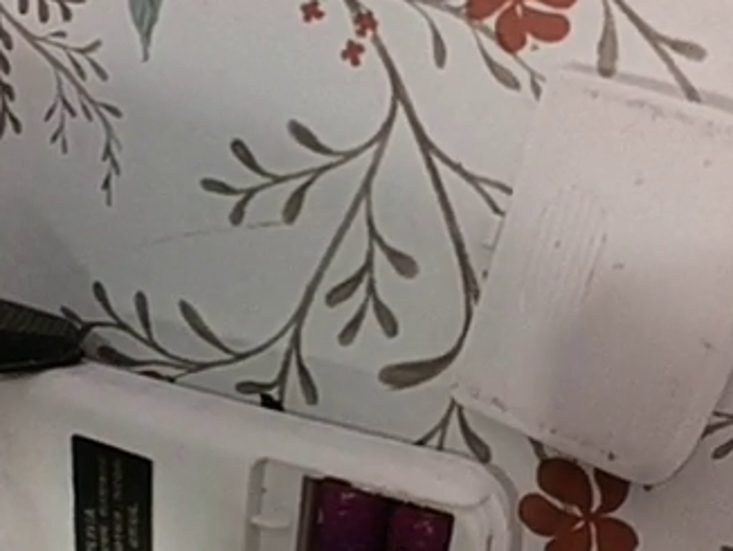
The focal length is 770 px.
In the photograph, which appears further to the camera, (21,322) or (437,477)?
(21,322)

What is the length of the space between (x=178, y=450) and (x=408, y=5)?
2.95 inches

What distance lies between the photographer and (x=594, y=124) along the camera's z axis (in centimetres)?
10.1

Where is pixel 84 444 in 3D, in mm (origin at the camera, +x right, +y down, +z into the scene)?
(-45, 27, 116)

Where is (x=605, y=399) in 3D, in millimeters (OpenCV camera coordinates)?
(33, 17, 102)

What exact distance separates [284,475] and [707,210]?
0.068m

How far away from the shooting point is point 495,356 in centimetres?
10.7

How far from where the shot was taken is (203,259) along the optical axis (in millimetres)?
127

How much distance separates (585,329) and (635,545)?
3.2 cm

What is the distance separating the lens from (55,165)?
0.141 m

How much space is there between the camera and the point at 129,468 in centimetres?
11.2

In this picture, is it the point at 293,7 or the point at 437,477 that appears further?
the point at 293,7

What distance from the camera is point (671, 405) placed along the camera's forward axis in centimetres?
9.8

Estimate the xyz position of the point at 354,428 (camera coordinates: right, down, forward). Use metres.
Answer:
(-0.002, 0.024, 0.118)

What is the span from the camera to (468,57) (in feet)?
0.356

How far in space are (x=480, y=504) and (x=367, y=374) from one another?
1.10 inches

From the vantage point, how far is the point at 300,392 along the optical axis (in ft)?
0.398

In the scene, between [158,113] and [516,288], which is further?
[158,113]

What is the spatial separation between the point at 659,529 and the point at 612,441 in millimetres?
15

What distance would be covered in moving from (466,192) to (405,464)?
39mm

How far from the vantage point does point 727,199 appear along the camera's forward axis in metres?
0.093
